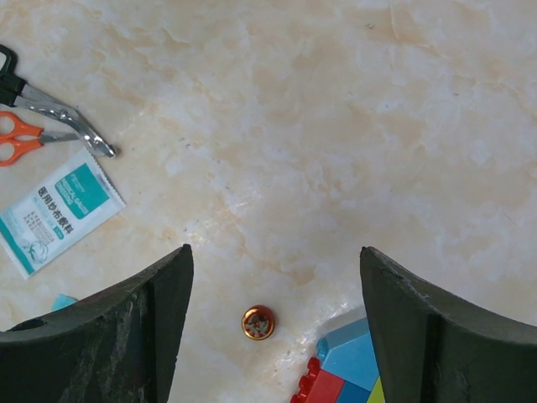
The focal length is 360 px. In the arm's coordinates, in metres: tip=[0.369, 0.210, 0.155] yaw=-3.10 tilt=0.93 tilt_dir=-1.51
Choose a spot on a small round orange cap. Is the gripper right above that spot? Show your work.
Small round orange cap: pixel (257, 322)
Going straight down, the gripper lands at: (282, 241)
Error right in the picture ≈ -0.020 m
Error up in the picture ≈ -0.063 m
Picture right, in the arm's axes = (cos(yaw), sin(yaw)) = (cos(-3.10), sin(-3.10)) = (-0.999, -0.042)
Picture up, in the arm's axes = (-sin(yaw), cos(yaw)) = (0.042, -0.999)
Move = error right · picture right + error up · picture up = -0.020 · (-0.999, -0.042) + (-0.063) · (0.042, -0.999) = (0.017, 0.064) m
New position = tip + move = (0.369, 0.210) + (0.017, 0.064) = (0.386, 0.274) m
Distance to move = √(0.017² + 0.064²) = 0.066 m
Lined up (within 0.02 m)? 0.066 ≥ 0.02, so no
